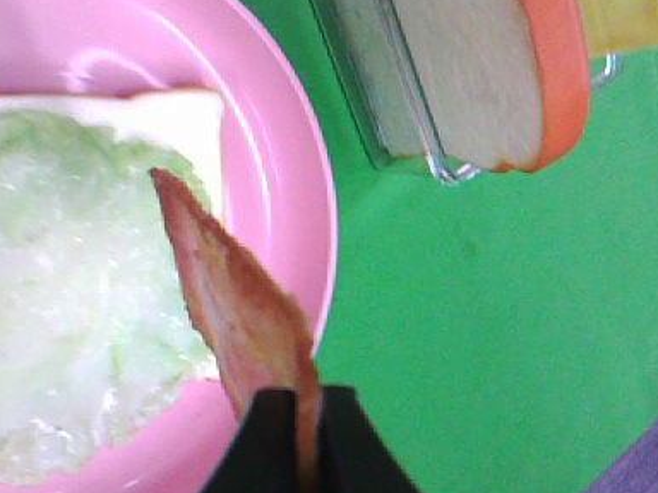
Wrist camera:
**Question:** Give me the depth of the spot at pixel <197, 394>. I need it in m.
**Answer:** 0.308 m.

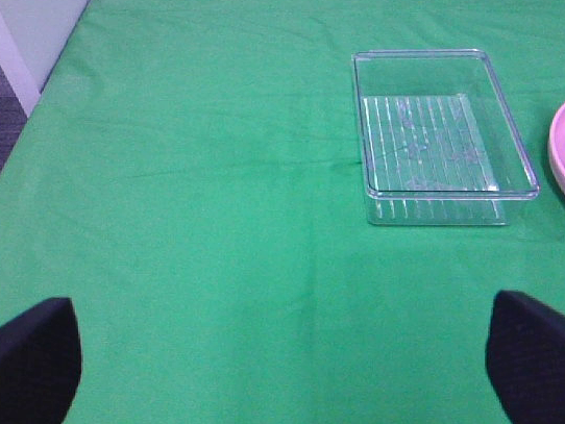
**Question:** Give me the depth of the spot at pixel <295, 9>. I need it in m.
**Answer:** 0.654 m.

